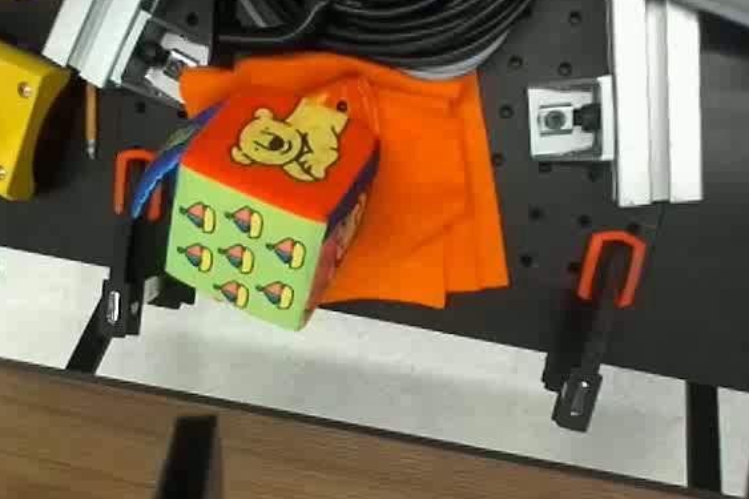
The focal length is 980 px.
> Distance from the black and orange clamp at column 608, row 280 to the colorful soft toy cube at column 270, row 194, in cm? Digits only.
19.4
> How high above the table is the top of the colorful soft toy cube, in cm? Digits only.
12.0
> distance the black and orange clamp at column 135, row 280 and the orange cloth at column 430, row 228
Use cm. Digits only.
18.0
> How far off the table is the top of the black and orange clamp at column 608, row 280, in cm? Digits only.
4.0
